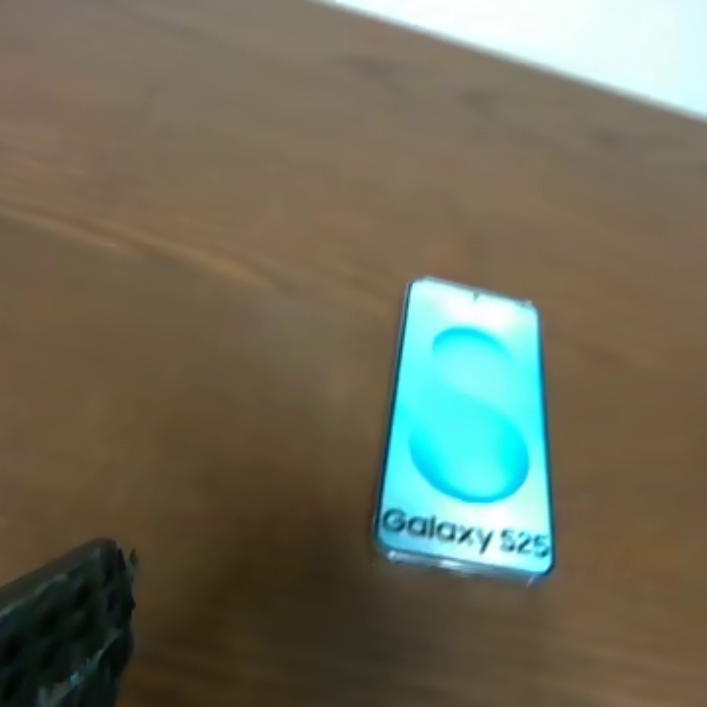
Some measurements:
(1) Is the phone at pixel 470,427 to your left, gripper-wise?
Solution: No
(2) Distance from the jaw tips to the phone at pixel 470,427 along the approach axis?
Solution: 15.6 cm
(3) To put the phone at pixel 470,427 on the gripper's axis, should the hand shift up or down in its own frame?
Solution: Down
